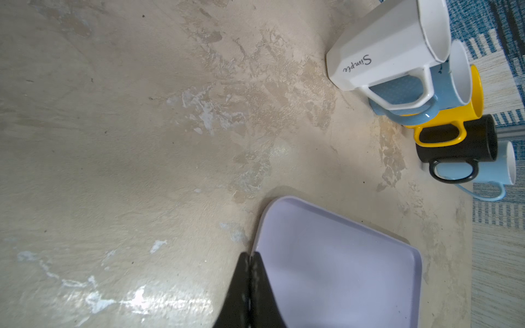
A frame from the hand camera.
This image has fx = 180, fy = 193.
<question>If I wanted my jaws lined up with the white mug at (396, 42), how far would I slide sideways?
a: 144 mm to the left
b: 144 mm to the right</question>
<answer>b</answer>
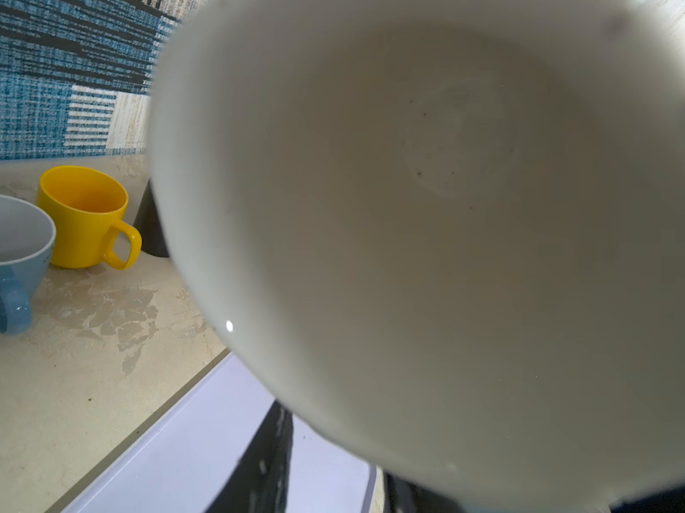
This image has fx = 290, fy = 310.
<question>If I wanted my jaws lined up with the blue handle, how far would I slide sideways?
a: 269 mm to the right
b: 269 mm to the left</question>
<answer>b</answer>
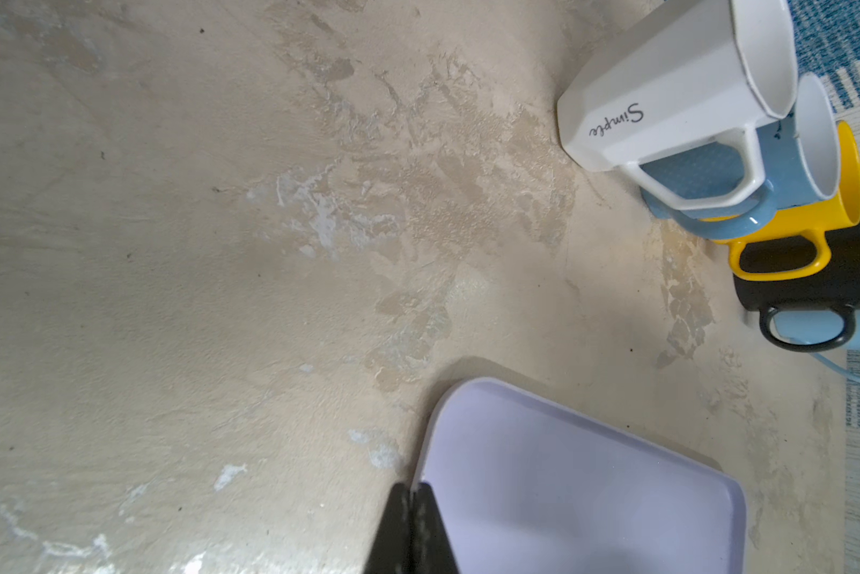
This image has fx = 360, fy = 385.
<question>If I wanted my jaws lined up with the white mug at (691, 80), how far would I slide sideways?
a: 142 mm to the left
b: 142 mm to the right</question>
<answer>b</answer>
